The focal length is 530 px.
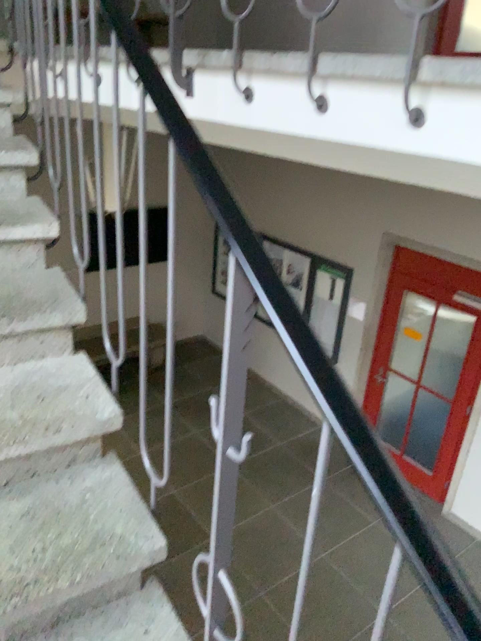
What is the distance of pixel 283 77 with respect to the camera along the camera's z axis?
1.49 meters

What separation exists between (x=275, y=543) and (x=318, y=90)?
4127 mm

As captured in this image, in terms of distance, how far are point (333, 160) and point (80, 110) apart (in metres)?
0.78

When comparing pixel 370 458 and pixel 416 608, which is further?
pixel 416 608

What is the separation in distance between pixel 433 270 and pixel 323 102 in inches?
147

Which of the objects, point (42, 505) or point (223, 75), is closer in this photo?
point (42, 505)

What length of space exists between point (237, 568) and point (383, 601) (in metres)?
3.99

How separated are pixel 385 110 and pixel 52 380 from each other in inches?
43.0

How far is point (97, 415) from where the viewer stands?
1.36m

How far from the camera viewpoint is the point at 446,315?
4.84m

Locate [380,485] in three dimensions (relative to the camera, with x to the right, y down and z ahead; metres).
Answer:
(0.17, 0.20, 0.63)

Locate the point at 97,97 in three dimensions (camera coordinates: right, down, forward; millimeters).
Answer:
(-486, -740, 1831)

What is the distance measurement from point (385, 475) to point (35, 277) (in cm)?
132

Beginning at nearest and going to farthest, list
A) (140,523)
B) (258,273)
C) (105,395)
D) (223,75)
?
(258,273) < (140,523) < (105,395) < (223,75)

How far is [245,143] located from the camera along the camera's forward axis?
5.82 feet

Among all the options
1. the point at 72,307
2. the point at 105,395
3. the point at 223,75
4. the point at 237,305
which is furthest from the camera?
the point at 223,75

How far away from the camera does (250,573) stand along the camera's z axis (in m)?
4.22

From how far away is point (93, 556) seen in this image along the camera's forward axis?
3.73 ft

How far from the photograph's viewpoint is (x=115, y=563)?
115 cm

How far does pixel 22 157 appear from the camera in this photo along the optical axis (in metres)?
1.79

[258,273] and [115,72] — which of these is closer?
[258,273]

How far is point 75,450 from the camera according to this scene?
138cm

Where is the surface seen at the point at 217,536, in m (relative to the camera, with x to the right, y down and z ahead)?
(-0.04, 0.44, 1.05)
